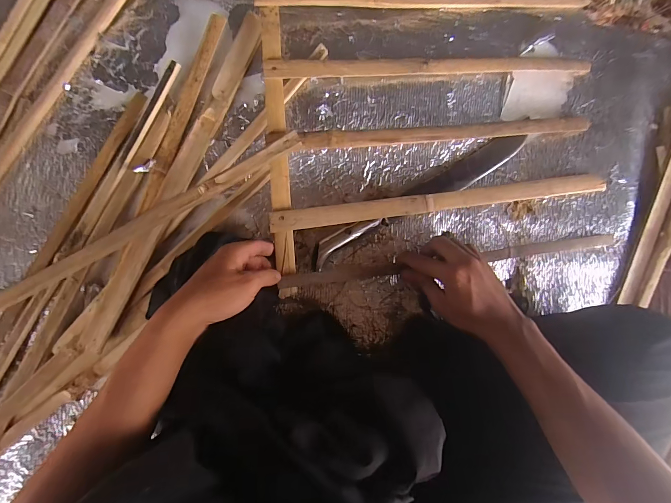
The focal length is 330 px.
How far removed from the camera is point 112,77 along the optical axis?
0.437 meters

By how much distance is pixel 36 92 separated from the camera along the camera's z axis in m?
0.428

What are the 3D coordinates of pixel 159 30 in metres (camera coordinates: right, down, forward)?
(-0.238, -0.298, 0.452)

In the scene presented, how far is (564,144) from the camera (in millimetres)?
531

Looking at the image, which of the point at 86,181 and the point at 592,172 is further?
the point at 592,172

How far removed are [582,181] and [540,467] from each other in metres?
0.415

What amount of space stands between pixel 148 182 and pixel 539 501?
0.601 meters

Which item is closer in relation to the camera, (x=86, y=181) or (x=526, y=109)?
(x=86, y=181)

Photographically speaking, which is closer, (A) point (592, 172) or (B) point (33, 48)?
(B) point (33, 48)

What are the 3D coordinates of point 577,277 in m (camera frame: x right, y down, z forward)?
(0.377, 0.041, 0.523)

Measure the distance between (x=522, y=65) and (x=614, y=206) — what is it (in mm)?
266

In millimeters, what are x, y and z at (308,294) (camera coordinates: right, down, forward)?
(-39, 62, 480)

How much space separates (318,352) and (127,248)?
11.02 inches

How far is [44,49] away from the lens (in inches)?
16.98

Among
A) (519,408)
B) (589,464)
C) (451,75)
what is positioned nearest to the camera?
(589,464)

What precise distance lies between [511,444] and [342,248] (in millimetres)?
319

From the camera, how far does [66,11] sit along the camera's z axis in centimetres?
43.5

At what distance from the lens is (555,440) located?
0.345 metres

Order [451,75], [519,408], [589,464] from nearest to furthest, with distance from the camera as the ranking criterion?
1. [589,464]
2. [519,408]
3. [451,75]

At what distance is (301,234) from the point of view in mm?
476

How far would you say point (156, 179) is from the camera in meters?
0.437

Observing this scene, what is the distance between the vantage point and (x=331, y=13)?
48.2 centimetres

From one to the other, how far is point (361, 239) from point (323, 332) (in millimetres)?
148
